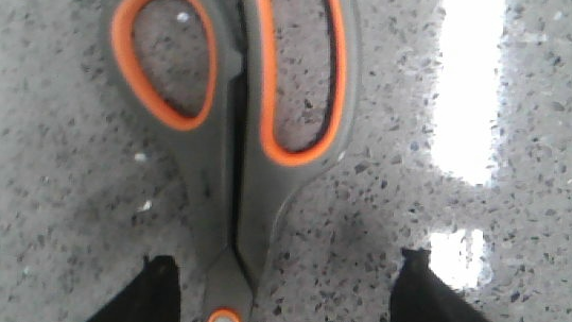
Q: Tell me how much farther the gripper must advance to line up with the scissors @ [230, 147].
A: 2.1in
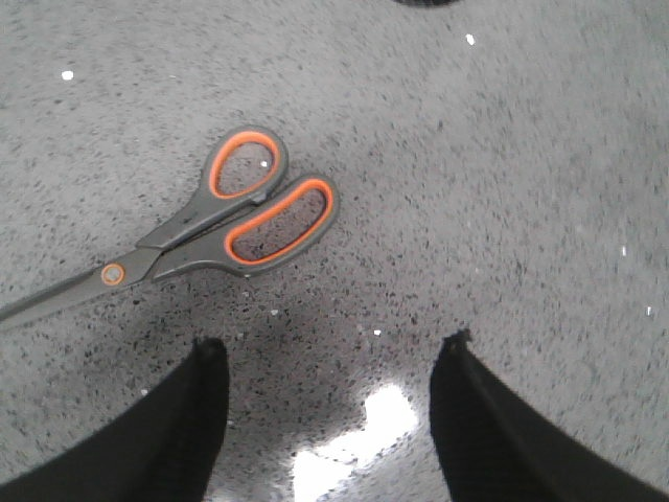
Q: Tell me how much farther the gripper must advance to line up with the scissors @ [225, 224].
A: 6.5in
